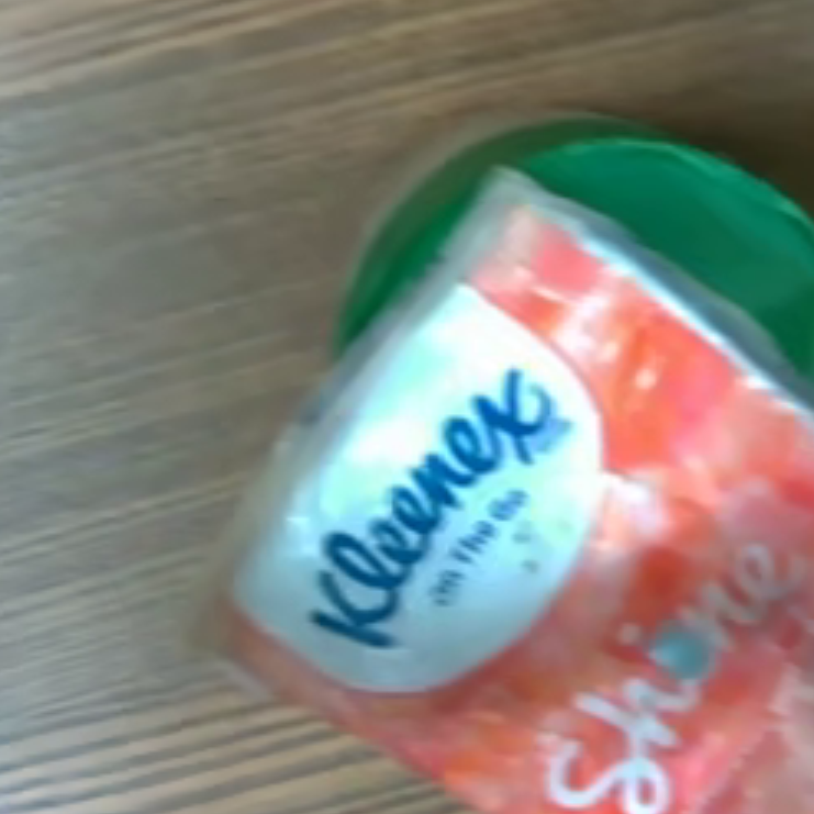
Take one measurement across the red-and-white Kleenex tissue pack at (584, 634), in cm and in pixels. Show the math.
Physical size ≈ 5.1 cm
Edge pixels: (453, 790), (796, 385)
Size in the image = sqrt((796 - 453)^2 + (790 - 385)^2) = 531 px
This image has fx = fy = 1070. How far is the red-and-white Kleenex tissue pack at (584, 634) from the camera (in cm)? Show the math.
Distance = focal length * physical size / size in the image = 1070 * 5.1 / 531 = 10.3 cm
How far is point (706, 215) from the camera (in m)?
0.12
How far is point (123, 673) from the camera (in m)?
0.21
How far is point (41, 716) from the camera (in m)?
0.21
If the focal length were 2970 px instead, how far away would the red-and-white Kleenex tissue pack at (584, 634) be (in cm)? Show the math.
Distance = focal length * physical size / size in the image = 2970 * 5.1 / 531 = 28.5 cm
